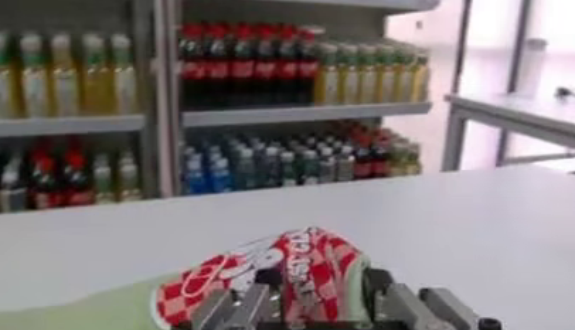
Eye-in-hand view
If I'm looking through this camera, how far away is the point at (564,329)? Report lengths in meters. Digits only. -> 0.35
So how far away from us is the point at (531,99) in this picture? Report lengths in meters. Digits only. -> 1.44
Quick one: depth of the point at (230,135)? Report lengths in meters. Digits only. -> 1.58
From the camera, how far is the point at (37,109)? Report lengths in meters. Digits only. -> 1.17
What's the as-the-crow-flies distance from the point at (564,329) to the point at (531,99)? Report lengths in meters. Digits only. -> 1.27
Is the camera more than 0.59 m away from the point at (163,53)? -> yes
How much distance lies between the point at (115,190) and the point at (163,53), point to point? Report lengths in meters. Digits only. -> 0.42
